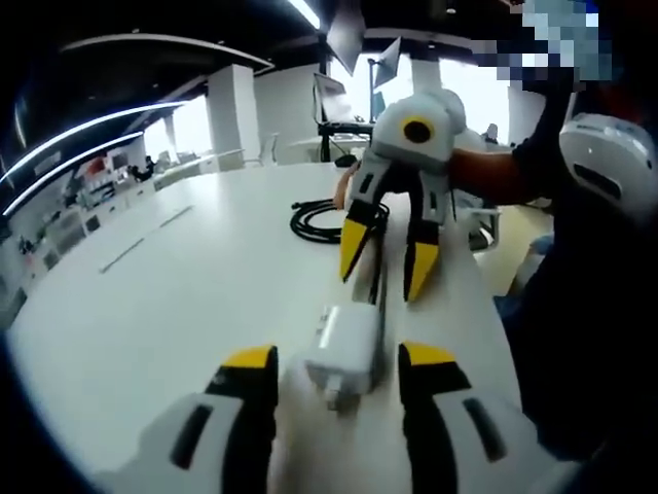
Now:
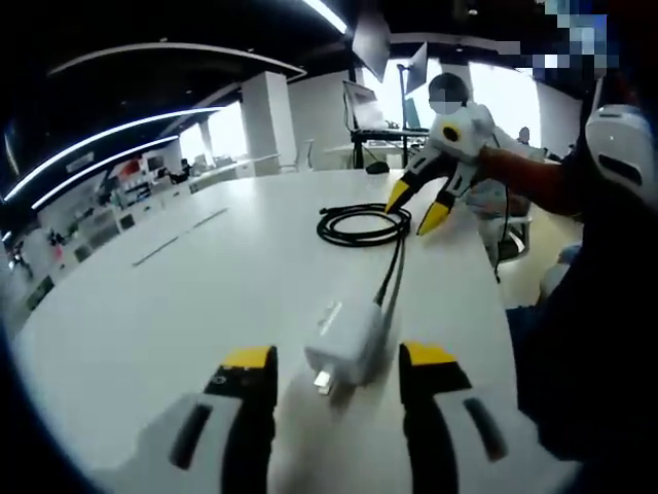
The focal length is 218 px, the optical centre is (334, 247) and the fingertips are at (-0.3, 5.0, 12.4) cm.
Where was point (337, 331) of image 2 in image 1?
[339, 342]
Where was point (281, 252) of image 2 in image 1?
[254, 251]
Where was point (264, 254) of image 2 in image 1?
[236, 254]
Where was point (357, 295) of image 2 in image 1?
[339, 293]
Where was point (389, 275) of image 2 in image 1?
[377, 274]
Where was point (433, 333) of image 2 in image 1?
[428, 332]
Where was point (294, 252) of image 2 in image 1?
[268, 251]
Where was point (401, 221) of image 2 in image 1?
[379, 216]
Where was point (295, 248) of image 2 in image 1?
[269, 245]
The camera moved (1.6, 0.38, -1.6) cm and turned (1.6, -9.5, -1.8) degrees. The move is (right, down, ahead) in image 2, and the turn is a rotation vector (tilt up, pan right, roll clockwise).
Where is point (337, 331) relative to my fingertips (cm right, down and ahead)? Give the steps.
In image 1: (339, 342)
Lens distortion: small
With the camera's turn undone = (339, 342) rotated by (-1.6, 9.5, 1.8) degrees = (373, 352)
Disparity in x = 373 − 337 = 36 px
Pixels from centre = 373 − 334 = 39 px
Depth = (focal length × move right − pixels from centre × move ahead) ÷ disparity = (218 × 1.6 − 39 × (-1.6)) ÷ 36 = (348.8 − (-62.4)) ÷ 36 = 411.2 ÷ 36 = 11.4 cm
Right of the camera ≈ 0.2 cm
Down from the camera ≈ 4.6 cm
From the fingertips = (right, down, depth) − fingertips = (0.2, 4.6, 11.4) − (-0.3, 5.0, 12.4) = (0.5, -0.4, -1.0) cm
If I closed now, would that point be between the fingertips? yes
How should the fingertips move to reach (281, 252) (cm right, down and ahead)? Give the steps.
In image 1: (254, 251)
Lens distortion: too large to triangulate
Depth ≈ 28.8 cm
Right of the camera ≈ -7.2 cm
Down from the camera ≈ 0.7 cm
From the fingertips = (right, down, depth) − fingertips = (-7.2, 0.7, 28.8) − (-0.3, 5.0, 12.4) = (-6.9, -4.3, 16.4) cm
If I closed now, would that point be between the fingertips? no
